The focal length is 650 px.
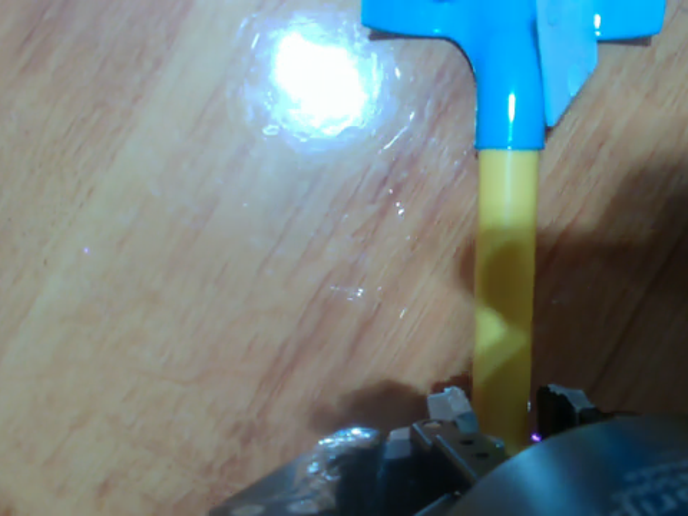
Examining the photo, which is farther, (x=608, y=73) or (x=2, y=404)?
(x=2, y=404)

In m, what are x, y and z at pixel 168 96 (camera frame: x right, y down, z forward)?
(-0.060, -0.055, 0.228)

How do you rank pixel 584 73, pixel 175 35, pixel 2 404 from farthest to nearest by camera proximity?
pixel 2 404 > pixel 175 35 > pixel 584 73

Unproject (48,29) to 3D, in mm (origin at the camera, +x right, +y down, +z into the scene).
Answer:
(-99, -77, 228)

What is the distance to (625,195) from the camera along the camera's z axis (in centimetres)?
22.1

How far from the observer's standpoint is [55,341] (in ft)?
0.796

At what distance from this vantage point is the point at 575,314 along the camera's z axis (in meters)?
0.228

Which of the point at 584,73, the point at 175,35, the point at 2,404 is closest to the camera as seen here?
the point at 584,73

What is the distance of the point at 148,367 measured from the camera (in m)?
0.242

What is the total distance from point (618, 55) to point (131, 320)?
19.4 centimetres

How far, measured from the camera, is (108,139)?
0.760ft

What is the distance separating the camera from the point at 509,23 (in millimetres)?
202

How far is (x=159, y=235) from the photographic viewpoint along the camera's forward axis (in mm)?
235

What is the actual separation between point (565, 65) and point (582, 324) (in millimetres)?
90

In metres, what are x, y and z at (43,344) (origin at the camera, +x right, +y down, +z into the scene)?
(-0.108, 0.031, 0.243)

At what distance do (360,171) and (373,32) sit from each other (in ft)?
0.153

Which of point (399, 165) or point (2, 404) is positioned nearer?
point (399, 165)

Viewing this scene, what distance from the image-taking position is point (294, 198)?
23.0 cm

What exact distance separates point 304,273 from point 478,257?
0.205 ft

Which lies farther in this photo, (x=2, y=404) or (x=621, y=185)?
(x=2, y=404)

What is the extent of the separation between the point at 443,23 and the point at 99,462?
0.653 ft

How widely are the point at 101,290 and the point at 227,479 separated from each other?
8.3 cm

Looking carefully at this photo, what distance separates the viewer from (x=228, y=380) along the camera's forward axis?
0.788 feet
